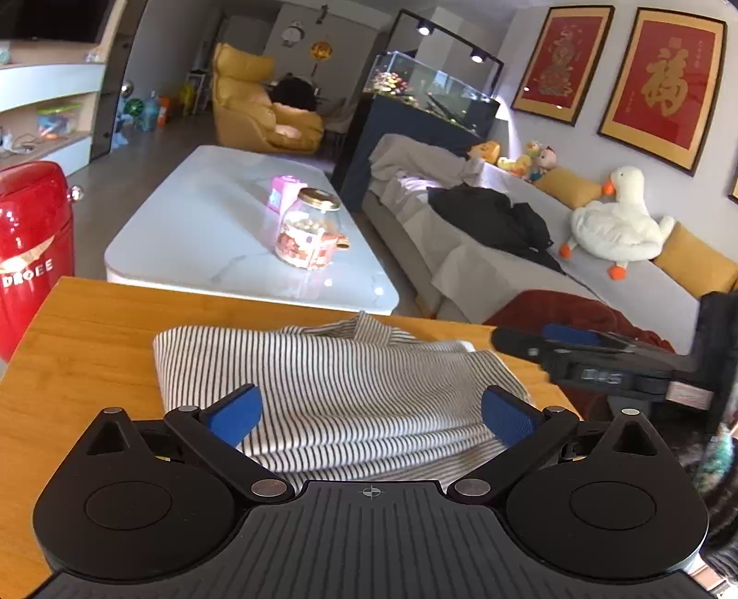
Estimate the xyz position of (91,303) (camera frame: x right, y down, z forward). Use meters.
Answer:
(-0.254, -0.001, 0.239)

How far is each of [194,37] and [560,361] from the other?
552.4 centimetres

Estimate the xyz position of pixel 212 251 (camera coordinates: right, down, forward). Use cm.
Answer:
(-30.0, -10.2, 60.6)

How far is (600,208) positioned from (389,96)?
4.970 ft

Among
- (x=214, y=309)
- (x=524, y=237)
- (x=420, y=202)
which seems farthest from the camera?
(x=420, y=202)

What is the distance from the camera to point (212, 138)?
3.13 meters

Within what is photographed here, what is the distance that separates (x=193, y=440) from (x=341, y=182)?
2480 millimetres

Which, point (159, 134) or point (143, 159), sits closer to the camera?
point (143, 159)

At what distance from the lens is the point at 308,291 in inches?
24.12

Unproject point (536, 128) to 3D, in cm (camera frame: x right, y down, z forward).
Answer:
(114.4, -121.3, 195.1)

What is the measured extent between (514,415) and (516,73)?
2.96 m

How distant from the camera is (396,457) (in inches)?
8.19

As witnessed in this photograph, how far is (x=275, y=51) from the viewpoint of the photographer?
14.418 feet

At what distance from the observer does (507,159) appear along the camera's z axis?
2.14 metres

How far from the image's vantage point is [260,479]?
62 mm

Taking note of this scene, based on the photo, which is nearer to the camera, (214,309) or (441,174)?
(214,309)

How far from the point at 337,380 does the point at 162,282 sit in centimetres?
40.2

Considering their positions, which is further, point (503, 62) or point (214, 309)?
point (503, 62)

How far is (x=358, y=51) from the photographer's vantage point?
180.40 inches

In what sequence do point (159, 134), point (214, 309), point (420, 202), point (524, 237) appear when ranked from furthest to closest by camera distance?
point (159, 134)
point (420, 202)
point (524, 237)
point (214, 309)

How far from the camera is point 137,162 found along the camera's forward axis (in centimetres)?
200.0

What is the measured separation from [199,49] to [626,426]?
6.25m

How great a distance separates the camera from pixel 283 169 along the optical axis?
4.233 ft
